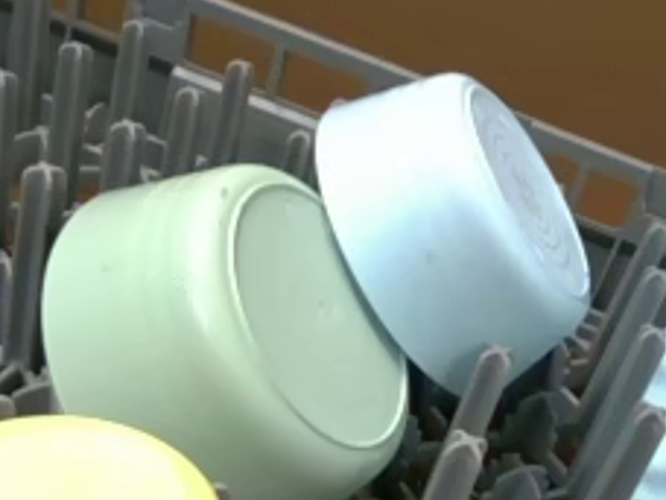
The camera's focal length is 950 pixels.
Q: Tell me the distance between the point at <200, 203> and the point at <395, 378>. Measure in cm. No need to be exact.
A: 8 centimetres or so.
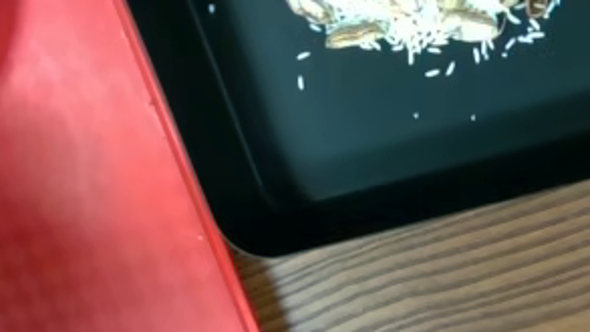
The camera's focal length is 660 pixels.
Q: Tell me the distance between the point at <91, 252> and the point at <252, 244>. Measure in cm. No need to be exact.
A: 11 centimetres or so.
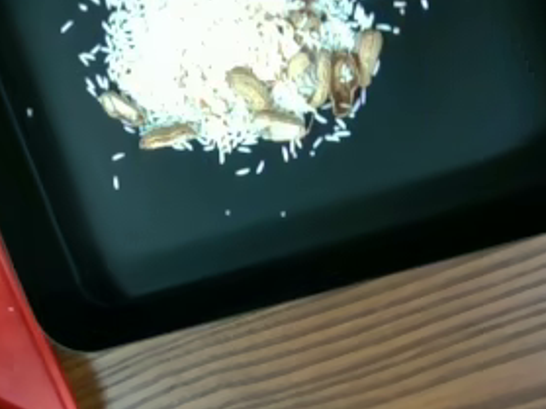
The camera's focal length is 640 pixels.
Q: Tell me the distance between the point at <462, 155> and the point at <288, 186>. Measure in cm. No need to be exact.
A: 8 centimetres or so.
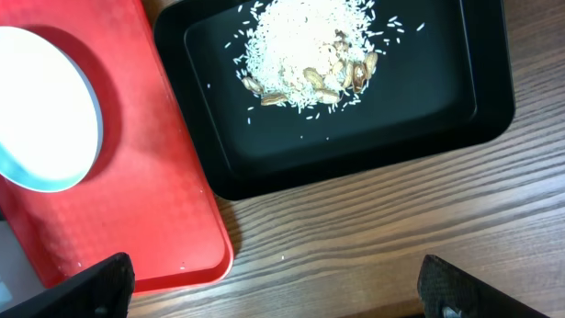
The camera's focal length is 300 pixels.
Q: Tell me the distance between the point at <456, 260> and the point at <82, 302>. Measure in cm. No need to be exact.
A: 35 centimetres or so.
